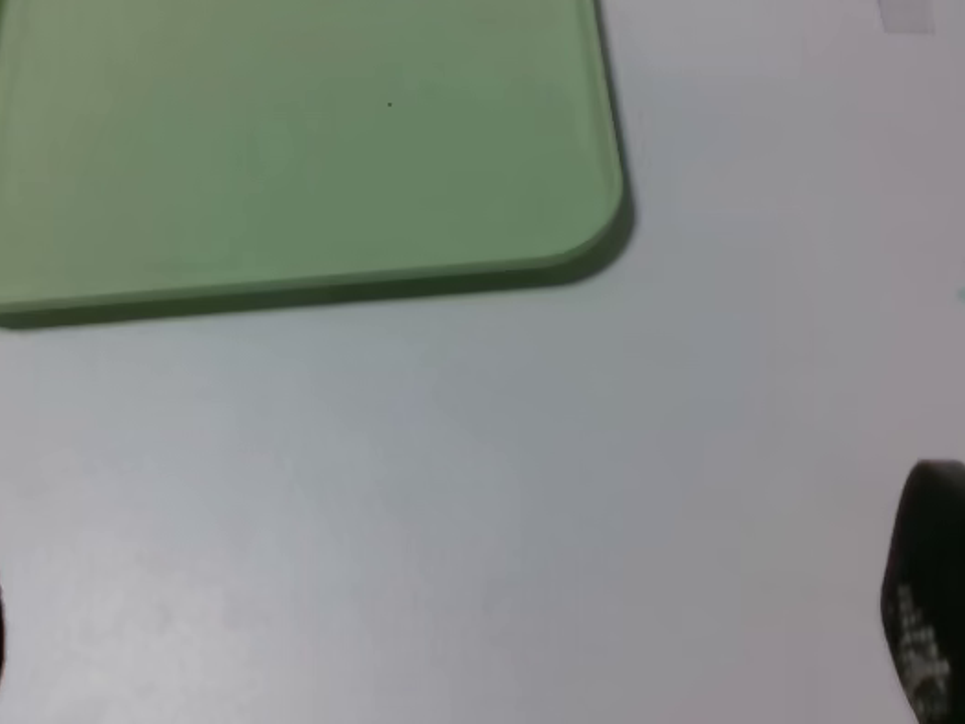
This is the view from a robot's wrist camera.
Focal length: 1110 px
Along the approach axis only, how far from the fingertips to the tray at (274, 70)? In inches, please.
Approx. 13.9 in.
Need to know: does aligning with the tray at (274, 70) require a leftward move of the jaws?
Yep.
